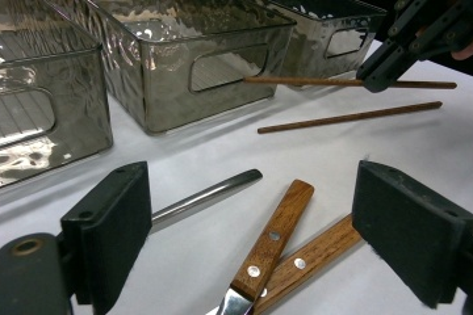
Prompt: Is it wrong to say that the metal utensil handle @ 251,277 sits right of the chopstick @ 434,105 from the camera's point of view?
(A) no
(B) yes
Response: (B) yes

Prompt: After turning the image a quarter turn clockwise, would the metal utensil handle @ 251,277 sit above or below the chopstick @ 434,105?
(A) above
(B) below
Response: (A) above

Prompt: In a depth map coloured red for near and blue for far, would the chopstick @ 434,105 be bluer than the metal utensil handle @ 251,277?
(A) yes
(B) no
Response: (A) yes

